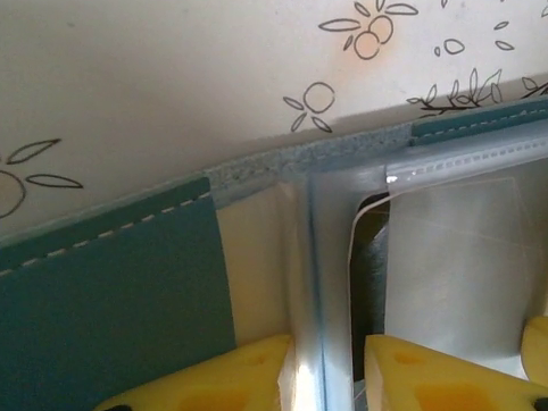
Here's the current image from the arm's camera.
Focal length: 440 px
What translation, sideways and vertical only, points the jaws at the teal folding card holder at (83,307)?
36 millimetres to the left and 29 millimetres up, then it's aligned.
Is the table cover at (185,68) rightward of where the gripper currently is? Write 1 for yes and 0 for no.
0
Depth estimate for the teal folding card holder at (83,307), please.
63 millimetres, roughly.
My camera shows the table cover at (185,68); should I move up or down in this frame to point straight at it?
Camera frame says up.
